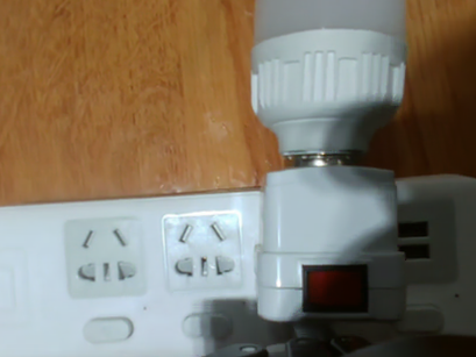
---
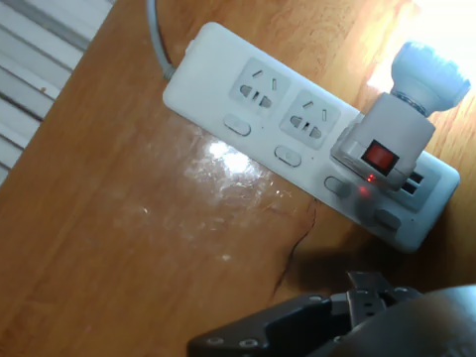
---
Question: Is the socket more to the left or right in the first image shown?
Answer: Left

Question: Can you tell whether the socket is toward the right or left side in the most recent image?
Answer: Right

